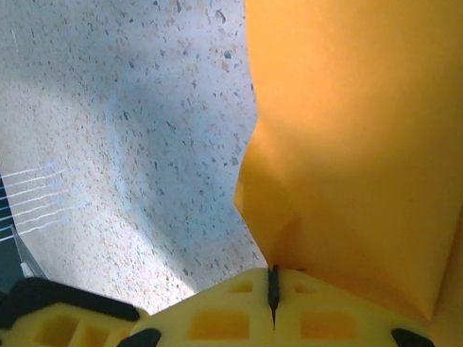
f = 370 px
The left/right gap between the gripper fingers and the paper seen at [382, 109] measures 0.02 meters right.
